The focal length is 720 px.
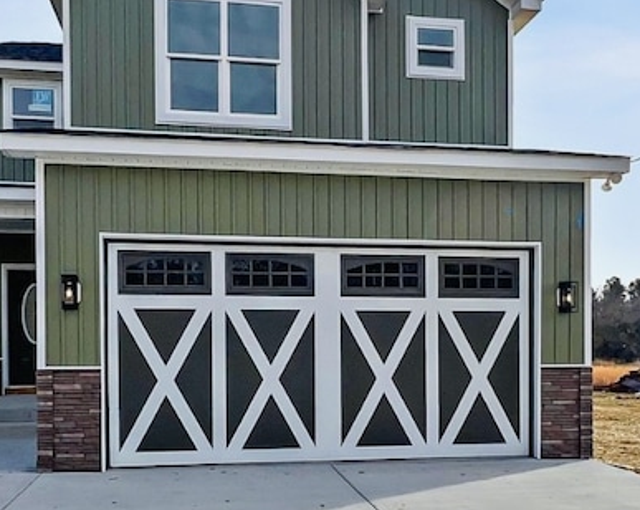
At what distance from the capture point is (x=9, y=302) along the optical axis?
39.3 feet

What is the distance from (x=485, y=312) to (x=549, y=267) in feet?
2.94

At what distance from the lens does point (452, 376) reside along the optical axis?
332 inches

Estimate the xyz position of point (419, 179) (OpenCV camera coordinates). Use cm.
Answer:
(111, -86, 818)

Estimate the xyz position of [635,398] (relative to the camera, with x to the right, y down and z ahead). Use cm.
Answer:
(787, 354, 1914)

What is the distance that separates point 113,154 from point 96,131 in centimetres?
29

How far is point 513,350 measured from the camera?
28.1ft

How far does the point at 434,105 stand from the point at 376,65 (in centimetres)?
96

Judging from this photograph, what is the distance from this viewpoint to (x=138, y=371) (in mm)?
7604

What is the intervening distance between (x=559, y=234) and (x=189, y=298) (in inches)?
169

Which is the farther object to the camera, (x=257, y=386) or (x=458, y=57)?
(x=458, y=57)

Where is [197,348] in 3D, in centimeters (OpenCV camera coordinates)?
(-132, 100, 774)

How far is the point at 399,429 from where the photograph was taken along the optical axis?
8293 mm

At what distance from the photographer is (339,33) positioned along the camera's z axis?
884cm

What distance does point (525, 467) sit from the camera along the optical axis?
8.09 metres

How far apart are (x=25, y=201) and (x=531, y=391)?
679 centimetres

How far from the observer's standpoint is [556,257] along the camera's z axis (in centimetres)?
852

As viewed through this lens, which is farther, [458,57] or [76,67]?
[458,57]

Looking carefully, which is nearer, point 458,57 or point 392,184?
point 392,184

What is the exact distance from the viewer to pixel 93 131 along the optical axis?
7.03 meters

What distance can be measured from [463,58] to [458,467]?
17.5ft
